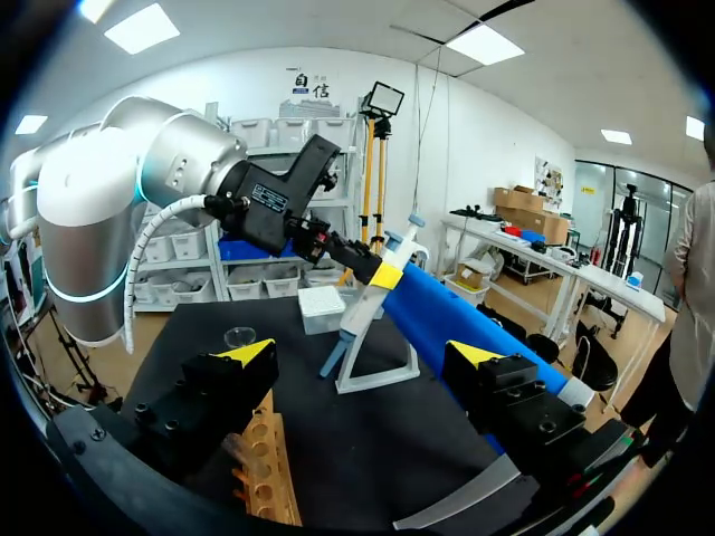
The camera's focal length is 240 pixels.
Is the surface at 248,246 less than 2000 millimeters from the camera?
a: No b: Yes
b
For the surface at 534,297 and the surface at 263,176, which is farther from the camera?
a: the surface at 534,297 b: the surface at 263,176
a
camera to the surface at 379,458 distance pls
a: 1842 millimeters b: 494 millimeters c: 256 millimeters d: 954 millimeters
c
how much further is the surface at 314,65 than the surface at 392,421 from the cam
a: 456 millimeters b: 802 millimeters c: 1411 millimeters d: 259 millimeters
c
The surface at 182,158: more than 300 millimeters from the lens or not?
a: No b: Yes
a
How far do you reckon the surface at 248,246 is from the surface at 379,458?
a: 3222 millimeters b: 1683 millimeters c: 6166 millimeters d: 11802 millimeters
b
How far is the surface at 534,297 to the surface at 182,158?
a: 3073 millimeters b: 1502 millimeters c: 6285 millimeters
a
